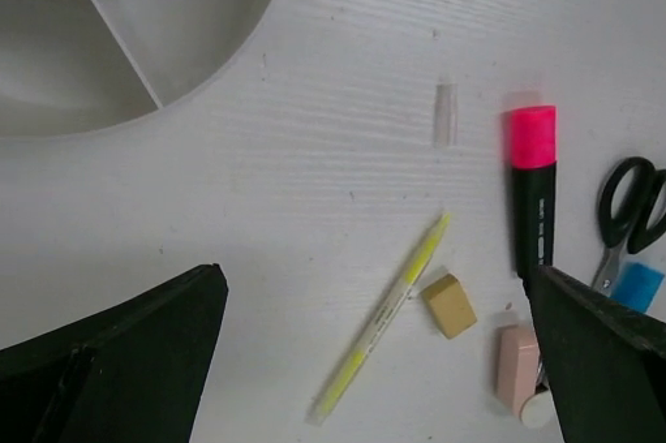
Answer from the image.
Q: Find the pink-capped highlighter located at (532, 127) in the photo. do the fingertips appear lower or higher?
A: lower
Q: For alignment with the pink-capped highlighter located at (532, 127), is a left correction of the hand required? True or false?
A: false
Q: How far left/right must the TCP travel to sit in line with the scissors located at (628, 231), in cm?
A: right: 16.2 cm
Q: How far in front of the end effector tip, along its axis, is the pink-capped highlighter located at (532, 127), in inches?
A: 5.3 in
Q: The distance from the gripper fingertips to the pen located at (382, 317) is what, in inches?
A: 6.0 in
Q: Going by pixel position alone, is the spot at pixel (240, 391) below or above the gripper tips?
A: below
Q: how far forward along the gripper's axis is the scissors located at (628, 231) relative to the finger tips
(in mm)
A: 126 mm
